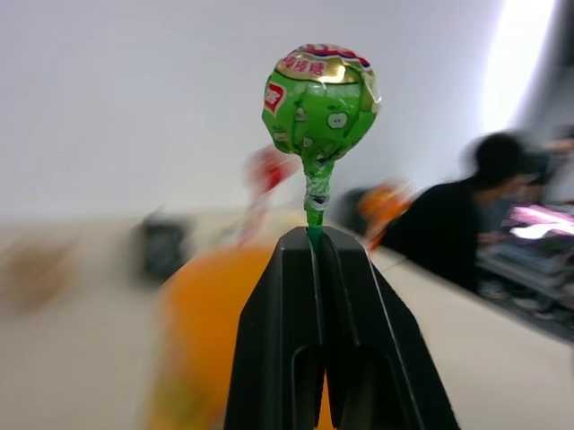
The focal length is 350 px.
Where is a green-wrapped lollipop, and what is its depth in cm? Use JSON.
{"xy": [322, 98], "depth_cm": 9.0}
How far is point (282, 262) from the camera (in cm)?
7.3
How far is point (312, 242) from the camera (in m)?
0.093
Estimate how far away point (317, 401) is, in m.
0.065
